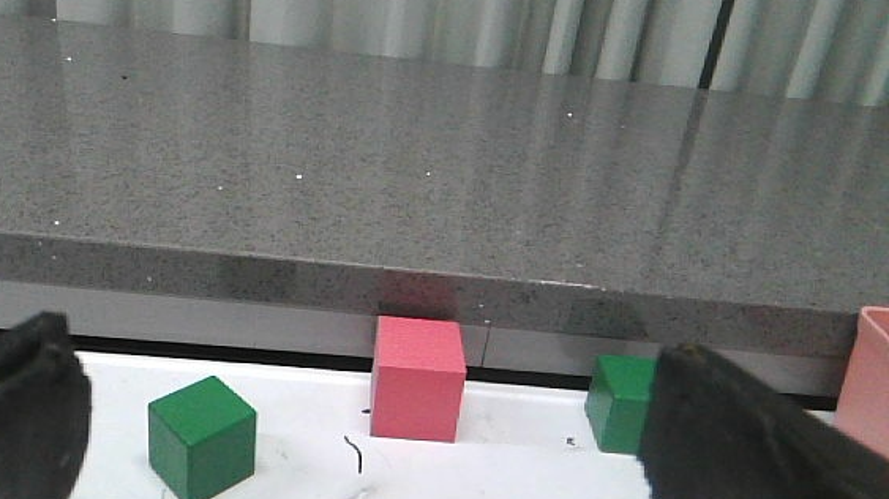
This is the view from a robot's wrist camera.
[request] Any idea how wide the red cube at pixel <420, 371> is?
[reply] About 60 millimetres
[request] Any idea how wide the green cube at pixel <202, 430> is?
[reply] About 75 millimetres
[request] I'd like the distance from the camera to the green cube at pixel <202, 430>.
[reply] About 455 millimetres
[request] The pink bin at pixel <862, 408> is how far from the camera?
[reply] About 547 millimetres
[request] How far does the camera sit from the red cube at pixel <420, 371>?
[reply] About 510 millimetres
